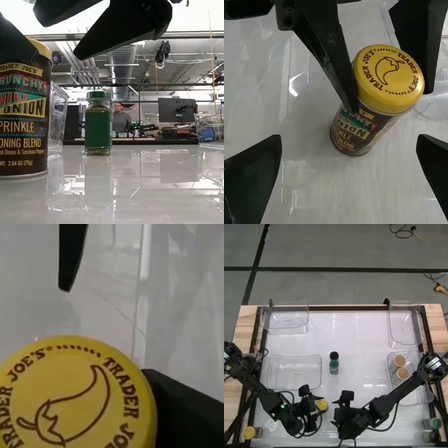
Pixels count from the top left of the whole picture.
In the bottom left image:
Quick one: depth of the point at (15, 301)?
about 256 mm
What distance separates the point at (200, 272) from the camera?
about 301 mm
What depth does the camera see the point at (98, 417) at?
about 85 mm
How far does the camera sit from the point at (196, 445)?
about 80 mm
